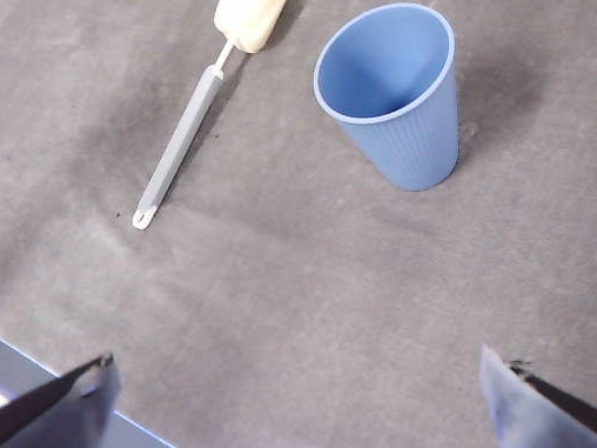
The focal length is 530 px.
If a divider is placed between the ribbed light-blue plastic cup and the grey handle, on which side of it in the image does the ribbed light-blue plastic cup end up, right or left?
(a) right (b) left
(a) right
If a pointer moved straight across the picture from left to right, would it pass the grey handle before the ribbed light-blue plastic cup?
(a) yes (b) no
(a) yes
